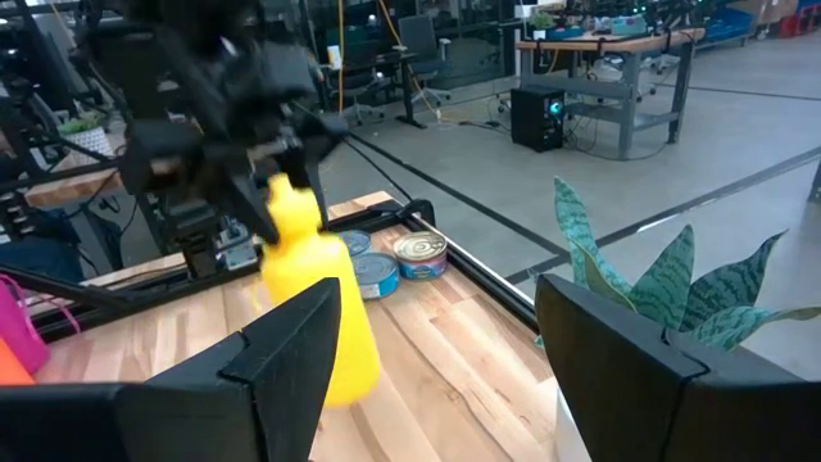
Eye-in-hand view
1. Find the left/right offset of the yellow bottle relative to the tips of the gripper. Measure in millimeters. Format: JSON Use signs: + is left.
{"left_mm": 87}
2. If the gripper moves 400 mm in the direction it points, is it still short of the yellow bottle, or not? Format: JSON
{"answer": false}
